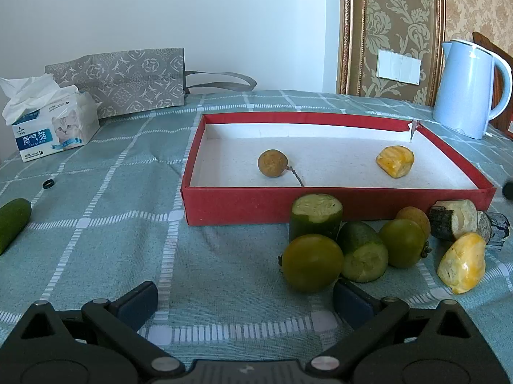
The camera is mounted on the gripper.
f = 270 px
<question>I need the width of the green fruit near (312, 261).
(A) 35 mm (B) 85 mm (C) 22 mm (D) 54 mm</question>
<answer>(A) 35 mm</answer>
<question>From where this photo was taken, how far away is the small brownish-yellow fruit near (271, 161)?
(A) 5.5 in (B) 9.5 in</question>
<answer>(B) 9.5 in</answer>
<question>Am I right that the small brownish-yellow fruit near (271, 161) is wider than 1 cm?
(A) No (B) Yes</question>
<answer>(B) Yes</answer>
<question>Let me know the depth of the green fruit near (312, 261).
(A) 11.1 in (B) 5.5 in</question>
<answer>(B) 5.5 in</answer>
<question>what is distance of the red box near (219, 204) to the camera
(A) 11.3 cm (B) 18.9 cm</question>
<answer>(B) 18.9 cm</answer>
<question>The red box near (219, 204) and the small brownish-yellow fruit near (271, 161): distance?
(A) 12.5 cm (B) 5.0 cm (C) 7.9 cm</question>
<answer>(C) 7.9 cm</answer>
